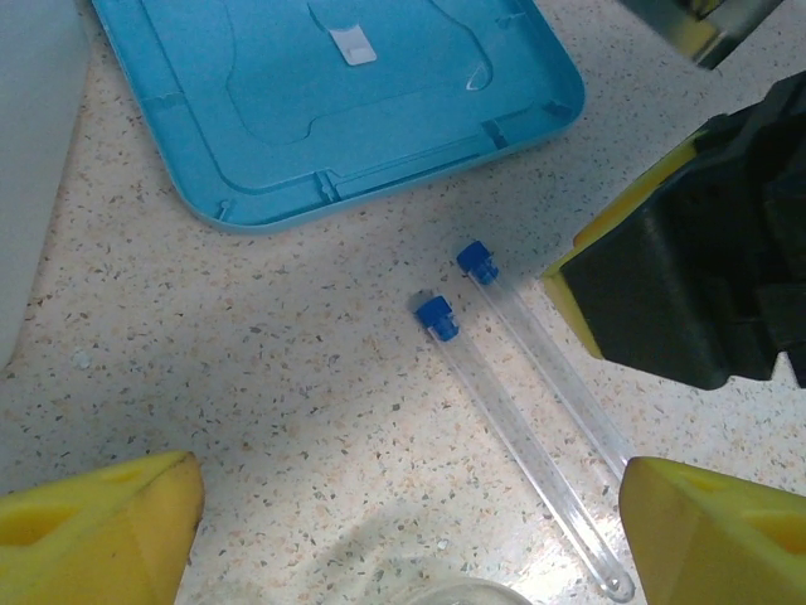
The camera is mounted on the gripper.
Question: Suppose a check flags an error unless the blue lid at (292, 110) sits left of the gripper from the camera's view. Would the check pass?
[A] no
[B] yes
Answer: [B] yes

Question: For a person facing the camera, which one is on their right, the blue cap at (474, 259) or the blue lid?
[A] the blue cap
[B] the blue lid
Answer: [B] the blue lid

